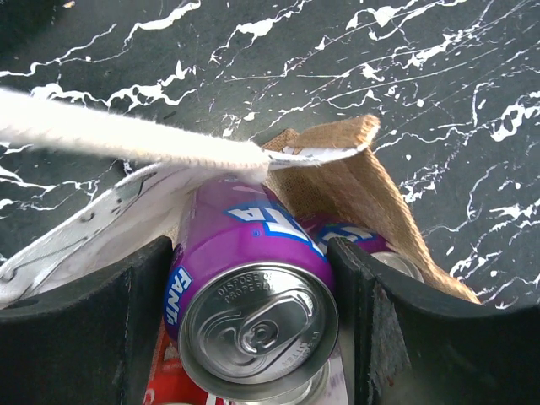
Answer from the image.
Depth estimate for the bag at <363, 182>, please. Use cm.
Depth: 14.8 cm.
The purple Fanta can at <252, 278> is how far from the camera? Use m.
Its depth is about 0.103 m.
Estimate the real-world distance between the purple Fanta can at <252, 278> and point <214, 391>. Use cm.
Approximately 4.3 cm.
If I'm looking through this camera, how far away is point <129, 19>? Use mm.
It's 238 mm away.
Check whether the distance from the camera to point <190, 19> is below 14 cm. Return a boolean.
false
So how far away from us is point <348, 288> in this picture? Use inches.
4.6 in or so.
